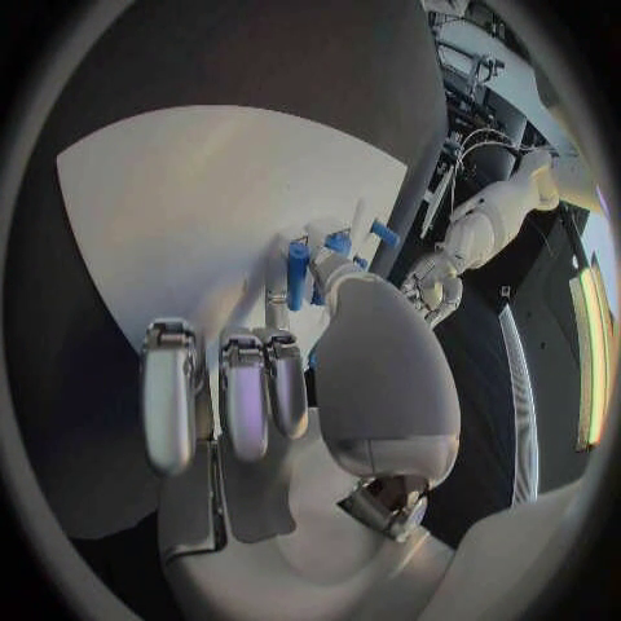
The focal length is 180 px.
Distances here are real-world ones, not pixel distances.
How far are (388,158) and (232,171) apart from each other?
0.734 ft

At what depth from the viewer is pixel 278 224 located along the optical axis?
12.1 centimetres

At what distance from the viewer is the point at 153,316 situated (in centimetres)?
7.8

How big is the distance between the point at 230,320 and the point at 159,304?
0.197 ft

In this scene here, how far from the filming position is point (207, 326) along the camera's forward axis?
0.12m

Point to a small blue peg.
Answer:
(298, 276)

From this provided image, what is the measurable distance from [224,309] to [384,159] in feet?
0.78

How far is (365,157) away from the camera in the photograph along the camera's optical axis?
154 mm

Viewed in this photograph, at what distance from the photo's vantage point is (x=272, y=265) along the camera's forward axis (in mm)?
140

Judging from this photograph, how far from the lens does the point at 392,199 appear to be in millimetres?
278

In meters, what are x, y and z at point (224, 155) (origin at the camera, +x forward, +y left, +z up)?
(0.068, 0.040, 0.060)

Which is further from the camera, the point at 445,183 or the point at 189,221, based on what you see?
the point at 445,183

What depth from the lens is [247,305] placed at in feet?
0.47

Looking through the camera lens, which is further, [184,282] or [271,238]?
[271,238]

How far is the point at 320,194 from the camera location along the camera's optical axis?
0.14 meters

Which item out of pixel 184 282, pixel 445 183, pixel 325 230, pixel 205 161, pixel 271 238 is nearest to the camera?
pixel 205 161

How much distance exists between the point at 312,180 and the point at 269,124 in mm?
53

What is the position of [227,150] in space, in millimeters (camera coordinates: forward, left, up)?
(67, 39, 62)
